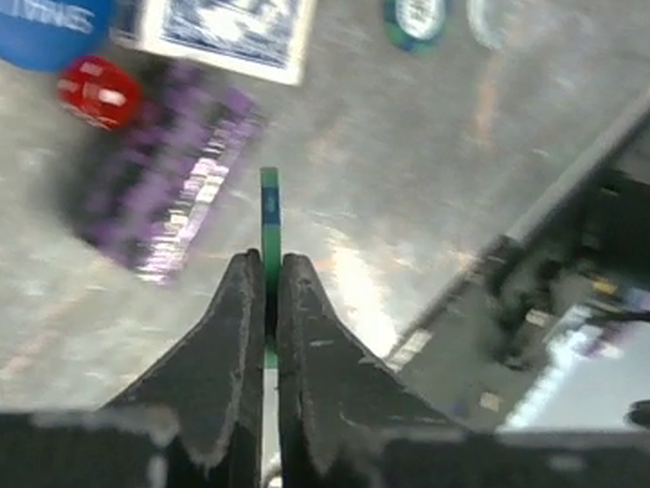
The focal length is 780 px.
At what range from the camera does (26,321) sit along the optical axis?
26.0cm

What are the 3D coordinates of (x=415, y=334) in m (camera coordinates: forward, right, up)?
(0.409, 0.046, -0.045)

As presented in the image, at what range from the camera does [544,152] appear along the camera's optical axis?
1.456ft

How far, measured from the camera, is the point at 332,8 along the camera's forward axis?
1.018 ft

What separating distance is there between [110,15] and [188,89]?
3.6cm

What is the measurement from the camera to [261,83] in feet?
0.98

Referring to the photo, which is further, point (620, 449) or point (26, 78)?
point (26, 78)

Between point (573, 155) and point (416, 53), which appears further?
point (573, 155)

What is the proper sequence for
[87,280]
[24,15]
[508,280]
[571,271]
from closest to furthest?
[24,15]
[87,280]
[508,280]
[571,271]

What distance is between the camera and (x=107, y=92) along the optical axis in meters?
0.24

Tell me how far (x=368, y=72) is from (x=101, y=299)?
147 mm

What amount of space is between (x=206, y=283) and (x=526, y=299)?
221 millimetres

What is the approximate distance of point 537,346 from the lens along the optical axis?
48.1 cm

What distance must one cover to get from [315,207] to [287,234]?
1.8 cm

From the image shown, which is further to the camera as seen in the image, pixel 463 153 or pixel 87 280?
pixel 463 153

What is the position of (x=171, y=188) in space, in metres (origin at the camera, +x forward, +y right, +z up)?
(0.240, -0.048, 0.018)

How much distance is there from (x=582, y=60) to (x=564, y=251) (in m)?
0.11

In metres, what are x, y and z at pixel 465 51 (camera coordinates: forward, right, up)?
(0.373, 0.067, 0.093)

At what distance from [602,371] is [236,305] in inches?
19.57

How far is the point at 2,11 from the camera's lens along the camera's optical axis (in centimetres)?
22.1

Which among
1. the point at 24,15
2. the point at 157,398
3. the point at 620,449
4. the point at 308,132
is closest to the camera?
the point at 620,449

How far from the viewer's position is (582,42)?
440mm

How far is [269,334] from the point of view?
0.366 ft
